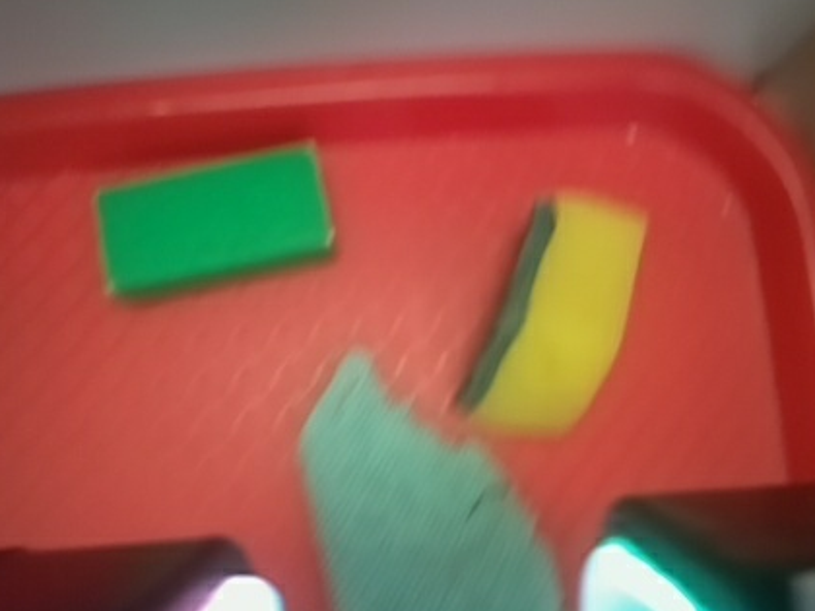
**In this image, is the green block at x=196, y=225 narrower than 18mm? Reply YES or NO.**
NO

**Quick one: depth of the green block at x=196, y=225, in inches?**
approx. 6.5in

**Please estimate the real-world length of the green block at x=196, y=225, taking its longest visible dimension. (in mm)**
approx. 58mm

